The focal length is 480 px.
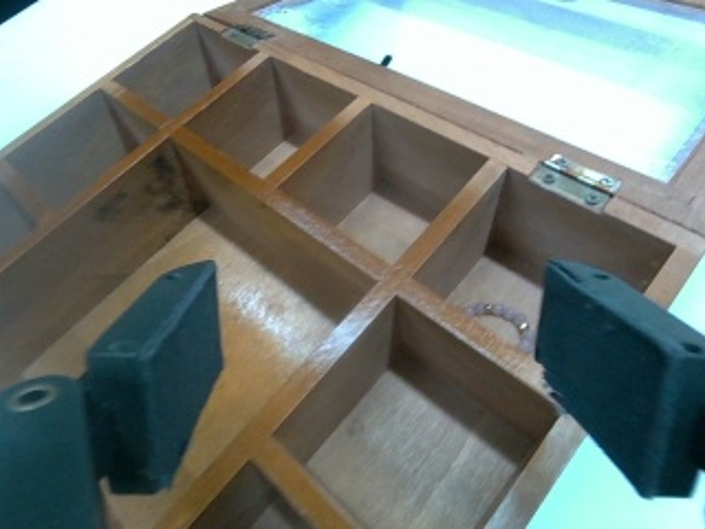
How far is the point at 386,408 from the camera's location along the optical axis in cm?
17.9

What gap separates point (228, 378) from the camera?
195 millimetres

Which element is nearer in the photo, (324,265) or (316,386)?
(316,386)

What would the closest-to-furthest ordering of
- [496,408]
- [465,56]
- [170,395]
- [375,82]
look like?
[170,395], [496,408], [375,82], [465,56]

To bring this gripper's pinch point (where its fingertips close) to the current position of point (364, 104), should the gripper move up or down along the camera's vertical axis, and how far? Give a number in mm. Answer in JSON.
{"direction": "up", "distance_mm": 74}

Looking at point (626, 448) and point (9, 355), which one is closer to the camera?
point (626, 448)

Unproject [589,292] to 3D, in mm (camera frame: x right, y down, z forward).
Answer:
(40, 5, 82)

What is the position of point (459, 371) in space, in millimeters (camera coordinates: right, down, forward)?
(35, 35, 158)

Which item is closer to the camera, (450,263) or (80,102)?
(450,263)

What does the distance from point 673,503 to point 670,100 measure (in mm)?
191

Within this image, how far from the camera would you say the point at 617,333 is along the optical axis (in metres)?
0.07

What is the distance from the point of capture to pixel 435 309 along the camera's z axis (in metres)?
0.14

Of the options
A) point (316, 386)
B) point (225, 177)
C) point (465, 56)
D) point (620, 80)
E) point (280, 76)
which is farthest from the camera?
point (465, 56)

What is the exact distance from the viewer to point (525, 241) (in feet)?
0.62

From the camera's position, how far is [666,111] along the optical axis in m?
0.24

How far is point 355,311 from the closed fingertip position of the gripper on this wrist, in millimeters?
36

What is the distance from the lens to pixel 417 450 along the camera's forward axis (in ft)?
0.56

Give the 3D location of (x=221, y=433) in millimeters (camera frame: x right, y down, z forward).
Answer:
(-51, 65, 183)

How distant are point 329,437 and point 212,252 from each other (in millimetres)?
105

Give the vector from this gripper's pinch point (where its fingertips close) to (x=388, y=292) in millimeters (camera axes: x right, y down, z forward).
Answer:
(6, 0, 37)

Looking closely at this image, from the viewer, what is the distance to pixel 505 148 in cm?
17.5

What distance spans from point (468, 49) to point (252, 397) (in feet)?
0.76

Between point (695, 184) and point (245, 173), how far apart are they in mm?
157

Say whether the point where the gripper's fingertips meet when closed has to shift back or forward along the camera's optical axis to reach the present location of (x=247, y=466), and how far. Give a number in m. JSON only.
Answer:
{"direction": "forward", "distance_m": 0.018}

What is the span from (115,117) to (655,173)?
26.5cm

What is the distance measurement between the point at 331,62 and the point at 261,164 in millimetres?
66

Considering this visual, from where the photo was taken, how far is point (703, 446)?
0.07 meters
